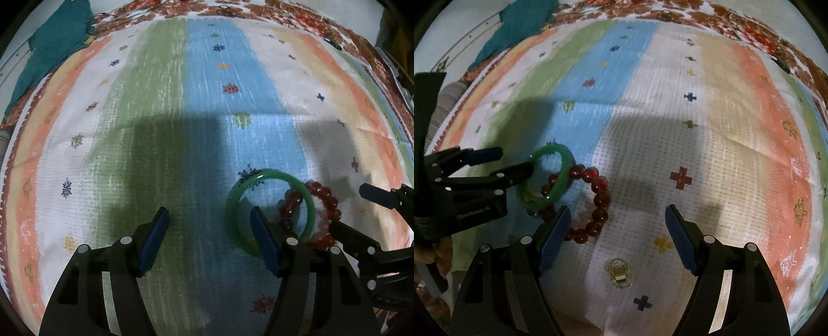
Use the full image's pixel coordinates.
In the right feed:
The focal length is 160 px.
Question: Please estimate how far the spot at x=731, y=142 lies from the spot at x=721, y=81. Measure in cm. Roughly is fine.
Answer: 12 cm.

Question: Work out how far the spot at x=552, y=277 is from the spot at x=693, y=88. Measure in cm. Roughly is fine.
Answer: 27 cm.

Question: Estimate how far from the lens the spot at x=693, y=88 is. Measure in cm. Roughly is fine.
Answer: 18 cm.

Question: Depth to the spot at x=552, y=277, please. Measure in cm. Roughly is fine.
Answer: 11 cm.

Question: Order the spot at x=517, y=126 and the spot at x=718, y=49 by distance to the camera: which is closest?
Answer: The spot at x=517, y=126.

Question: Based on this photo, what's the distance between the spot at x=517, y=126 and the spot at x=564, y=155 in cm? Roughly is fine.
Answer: 11 cm.

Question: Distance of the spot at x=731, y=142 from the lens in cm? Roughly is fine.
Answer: 14 cm.

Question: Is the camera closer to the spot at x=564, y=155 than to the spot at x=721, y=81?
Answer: Yep.

